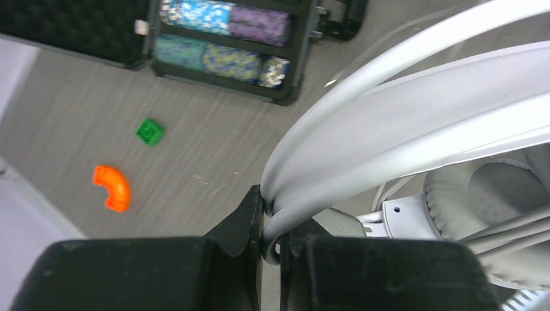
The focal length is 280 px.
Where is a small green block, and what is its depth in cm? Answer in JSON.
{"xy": [150, 132], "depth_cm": 43.9}
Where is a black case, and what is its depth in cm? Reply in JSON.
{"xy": [83, 28], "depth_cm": 35.5}
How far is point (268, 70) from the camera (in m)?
0.341
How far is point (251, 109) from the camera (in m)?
0.417
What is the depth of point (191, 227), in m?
0.465
